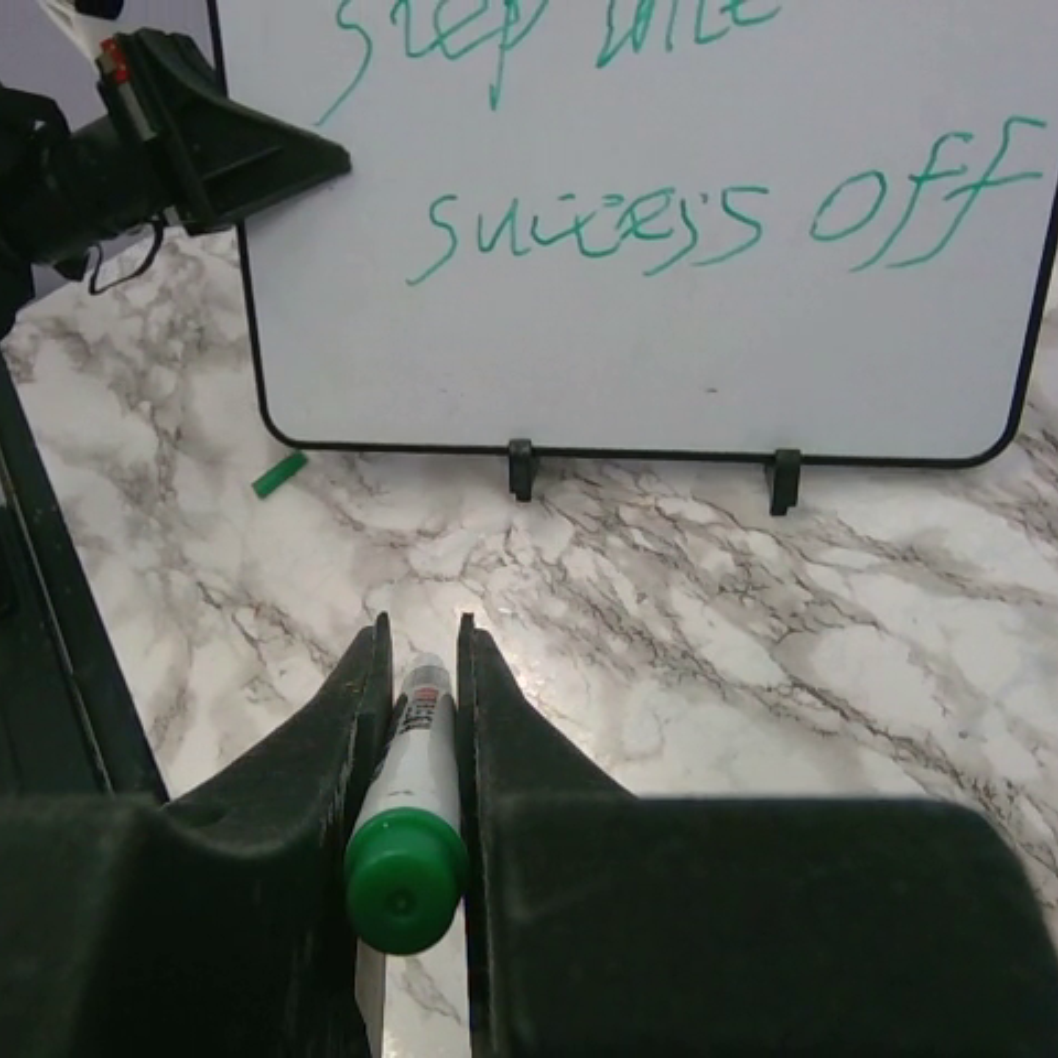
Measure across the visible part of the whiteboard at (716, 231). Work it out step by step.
True span ≈ 41.4 cm
Endpoints: (245, 231), (1054, 231)
Span in pixels = 1054 − 245 = 809 px
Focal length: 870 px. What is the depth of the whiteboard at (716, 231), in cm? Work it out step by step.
Depth = focal length × true span / span in pixels = 870 × 41.4 / 809 = 44.5 cm
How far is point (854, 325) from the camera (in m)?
0.45
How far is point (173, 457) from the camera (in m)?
0.63
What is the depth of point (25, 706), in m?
0.54
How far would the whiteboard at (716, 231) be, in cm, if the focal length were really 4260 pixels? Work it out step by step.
Depth = focal length × true span / span in pixels = 4260 × 41.4 / 809 = 218.0 cm
